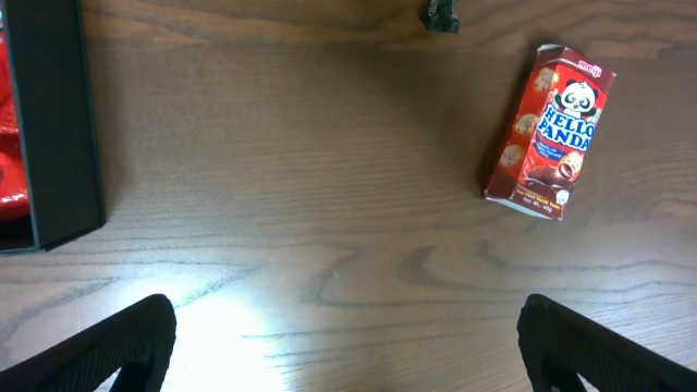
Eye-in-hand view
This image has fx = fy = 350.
> Checking alignment with the red snack bag at (564, 96): does the arm go left or right?
right
> Compute the distance along the gripper's forward axis from the finger tips to the red snack bag at (564, 96). Report lengths in cm.
24 centimeters
> wrist cam: the red snack bag at (564, 96) above or below the jaws' center line, how far
Report lengths in cm.
2 centimeters up
